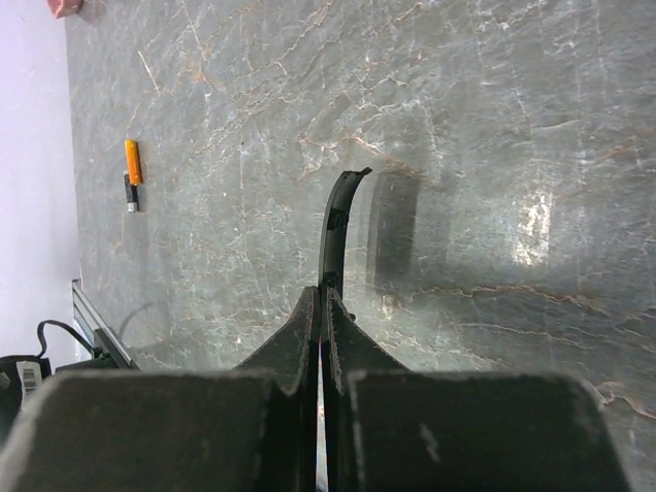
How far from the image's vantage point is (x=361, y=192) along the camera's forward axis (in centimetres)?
17.2

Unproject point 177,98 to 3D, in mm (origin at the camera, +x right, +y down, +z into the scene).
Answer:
(-116, -114, 308)

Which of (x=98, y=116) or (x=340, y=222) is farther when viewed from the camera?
(x=98, y=116)

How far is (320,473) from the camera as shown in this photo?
77 millimetres

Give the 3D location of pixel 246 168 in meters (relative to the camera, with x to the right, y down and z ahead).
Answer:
(-0.049, -0.046, 0.242)

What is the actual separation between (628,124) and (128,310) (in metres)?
0.492

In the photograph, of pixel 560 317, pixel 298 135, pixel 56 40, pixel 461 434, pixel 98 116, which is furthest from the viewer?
pixel 56 40

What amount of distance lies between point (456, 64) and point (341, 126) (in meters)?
0.058

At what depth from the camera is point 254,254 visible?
0.798 feet

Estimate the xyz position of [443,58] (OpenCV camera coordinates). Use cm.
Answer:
(4.0, -6.5, 13.8)

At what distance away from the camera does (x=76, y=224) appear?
71.3 centimetres

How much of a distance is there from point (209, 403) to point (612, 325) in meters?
0.115

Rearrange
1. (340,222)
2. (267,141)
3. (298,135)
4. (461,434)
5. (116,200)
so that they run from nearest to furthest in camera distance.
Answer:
(461,434) → (340,222) → (298,135) → (267,141) → (116,200)

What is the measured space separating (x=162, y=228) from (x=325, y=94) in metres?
0.234

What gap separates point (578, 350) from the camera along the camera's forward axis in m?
0.115

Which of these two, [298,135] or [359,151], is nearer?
[359,151]

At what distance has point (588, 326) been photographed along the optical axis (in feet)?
0.367

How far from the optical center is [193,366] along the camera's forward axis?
0.331 m

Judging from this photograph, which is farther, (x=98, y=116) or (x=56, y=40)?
(x=56, y=40)

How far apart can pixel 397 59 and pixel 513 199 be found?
0.070 metres

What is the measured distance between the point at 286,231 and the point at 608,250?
146 millimetres

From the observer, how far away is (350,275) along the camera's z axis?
0.182 metres

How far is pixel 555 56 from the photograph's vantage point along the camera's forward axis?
11.2 cm
